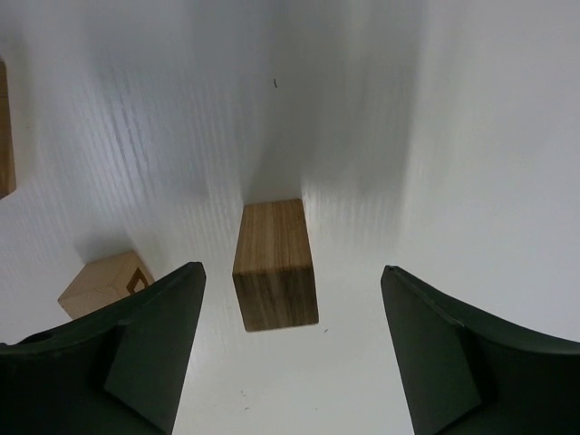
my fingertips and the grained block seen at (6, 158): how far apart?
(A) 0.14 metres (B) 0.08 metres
(A)

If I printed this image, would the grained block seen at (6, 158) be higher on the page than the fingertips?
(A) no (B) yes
(B)

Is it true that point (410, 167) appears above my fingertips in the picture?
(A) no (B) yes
(B)

